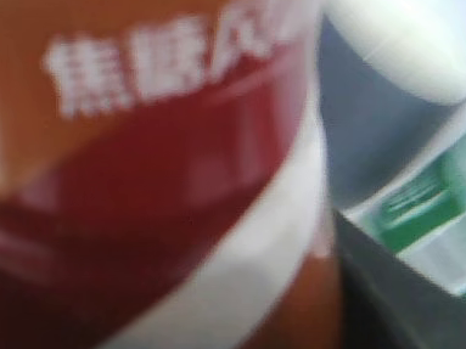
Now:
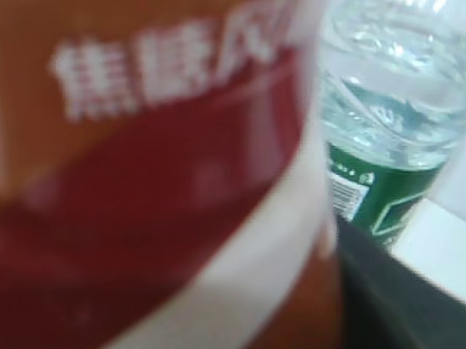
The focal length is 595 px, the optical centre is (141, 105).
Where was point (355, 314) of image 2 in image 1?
on the gripper
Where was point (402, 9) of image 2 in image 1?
out of view
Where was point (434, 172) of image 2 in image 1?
out of view
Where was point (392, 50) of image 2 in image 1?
out of view
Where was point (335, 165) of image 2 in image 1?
out of view
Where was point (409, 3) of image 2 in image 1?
out of view
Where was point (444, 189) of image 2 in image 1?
out of view
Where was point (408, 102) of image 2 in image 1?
out of view
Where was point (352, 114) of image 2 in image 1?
out of view
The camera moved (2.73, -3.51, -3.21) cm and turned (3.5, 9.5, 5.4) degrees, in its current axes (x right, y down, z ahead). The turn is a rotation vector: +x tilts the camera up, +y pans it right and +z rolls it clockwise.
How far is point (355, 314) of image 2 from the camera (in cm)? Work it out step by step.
Match in image 1: it moves with the camera, so can't triangulate
Depth: about 8.0 cm
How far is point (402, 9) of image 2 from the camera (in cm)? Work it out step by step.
Match in image 1: out of view, so can't triangulate
Depth: about 19.2 cm
